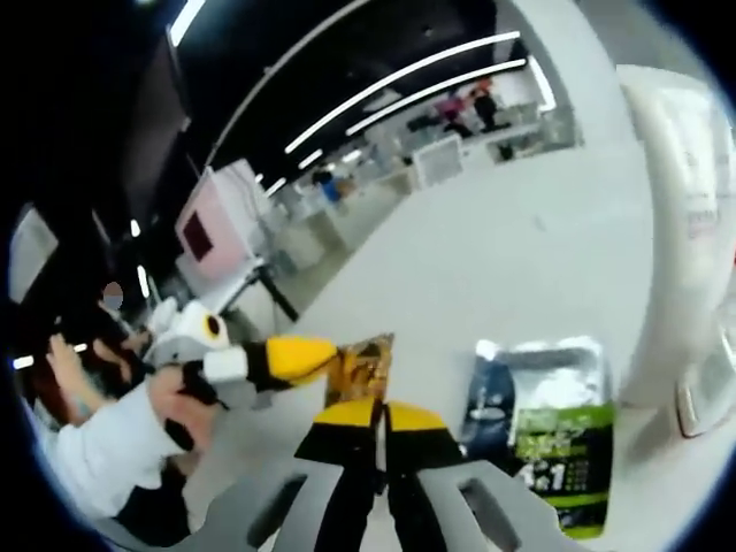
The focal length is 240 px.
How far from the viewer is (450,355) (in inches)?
8.76

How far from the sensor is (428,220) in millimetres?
582

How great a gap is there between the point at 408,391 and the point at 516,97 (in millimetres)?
5067

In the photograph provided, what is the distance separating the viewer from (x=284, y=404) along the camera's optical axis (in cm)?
27.4

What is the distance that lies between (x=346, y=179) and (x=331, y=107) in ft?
5.632

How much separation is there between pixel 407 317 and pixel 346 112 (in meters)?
4.032

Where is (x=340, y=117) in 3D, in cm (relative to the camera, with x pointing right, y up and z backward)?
(-67.5, 270.9, -319.3)

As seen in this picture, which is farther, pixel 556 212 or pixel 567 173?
pixel 567 173

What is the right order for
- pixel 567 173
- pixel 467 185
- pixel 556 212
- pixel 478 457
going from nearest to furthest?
pixel 478 457 → pixel 556 212 → pixel 567 173 → pixel 467 185

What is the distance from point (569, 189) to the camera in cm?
35.9

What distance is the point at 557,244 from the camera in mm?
262

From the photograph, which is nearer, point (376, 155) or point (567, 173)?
point (567, 173)

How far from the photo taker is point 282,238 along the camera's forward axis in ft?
10.303

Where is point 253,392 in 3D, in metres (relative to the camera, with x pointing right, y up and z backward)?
(-0.091, -0.075, -0.143)

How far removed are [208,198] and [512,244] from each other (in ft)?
1.943

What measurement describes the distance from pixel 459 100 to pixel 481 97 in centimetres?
35.5

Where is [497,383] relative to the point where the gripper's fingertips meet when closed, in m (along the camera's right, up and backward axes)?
(0.079, -0.021, -0.040)

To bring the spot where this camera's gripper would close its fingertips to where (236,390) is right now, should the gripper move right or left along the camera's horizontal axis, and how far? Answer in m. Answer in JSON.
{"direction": "left", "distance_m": 0.115}

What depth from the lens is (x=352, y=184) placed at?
2610 mm

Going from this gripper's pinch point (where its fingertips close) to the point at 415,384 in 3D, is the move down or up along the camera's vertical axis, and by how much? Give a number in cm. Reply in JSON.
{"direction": "down", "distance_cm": 3.6}

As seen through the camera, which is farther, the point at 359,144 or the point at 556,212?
the point at 359,144

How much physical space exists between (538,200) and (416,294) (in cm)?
31.7

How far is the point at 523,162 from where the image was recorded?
0.652 metres

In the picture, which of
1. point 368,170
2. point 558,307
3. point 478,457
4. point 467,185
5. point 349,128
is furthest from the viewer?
point 349,128

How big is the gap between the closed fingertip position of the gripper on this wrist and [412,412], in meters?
0.031

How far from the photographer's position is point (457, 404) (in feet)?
0.574

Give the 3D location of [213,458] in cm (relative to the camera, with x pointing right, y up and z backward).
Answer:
(-25.5, -25.7, -23.0)
